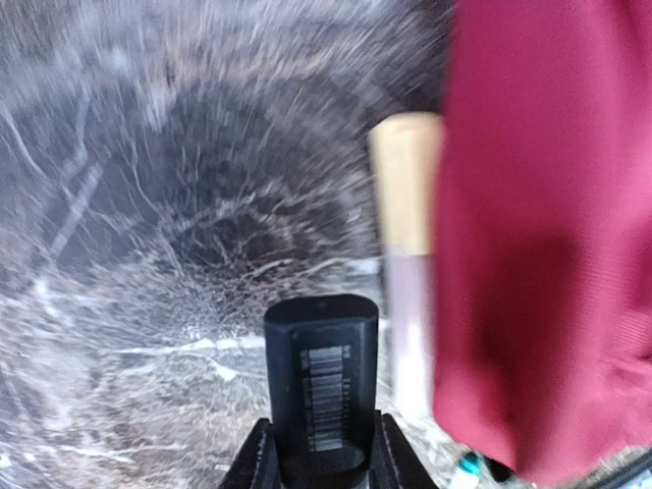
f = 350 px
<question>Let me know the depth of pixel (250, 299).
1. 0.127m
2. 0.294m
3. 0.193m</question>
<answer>1. 0.127m</answer>
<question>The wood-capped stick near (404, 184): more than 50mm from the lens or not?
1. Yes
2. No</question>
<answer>1. Yes</answer>
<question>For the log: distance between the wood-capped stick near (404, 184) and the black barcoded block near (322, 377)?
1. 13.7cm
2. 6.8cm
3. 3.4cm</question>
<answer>2. 6.8cm</answer>
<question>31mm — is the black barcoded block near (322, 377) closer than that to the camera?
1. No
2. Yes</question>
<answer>1. No</answer>
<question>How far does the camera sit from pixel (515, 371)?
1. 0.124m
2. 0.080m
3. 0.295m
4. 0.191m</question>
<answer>2. 0.080m</answer>
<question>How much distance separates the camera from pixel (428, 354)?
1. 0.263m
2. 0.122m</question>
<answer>2. 0.122m</answer>
